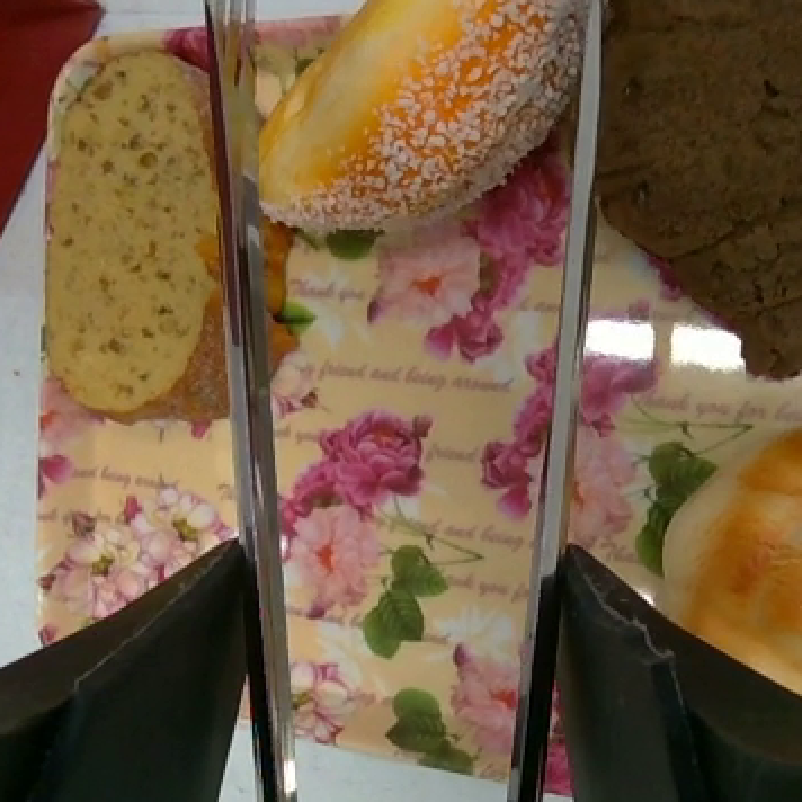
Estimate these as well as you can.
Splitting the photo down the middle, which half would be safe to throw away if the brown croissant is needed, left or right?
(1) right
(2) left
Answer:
(2)
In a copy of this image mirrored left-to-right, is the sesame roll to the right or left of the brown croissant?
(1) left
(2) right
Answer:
(2)
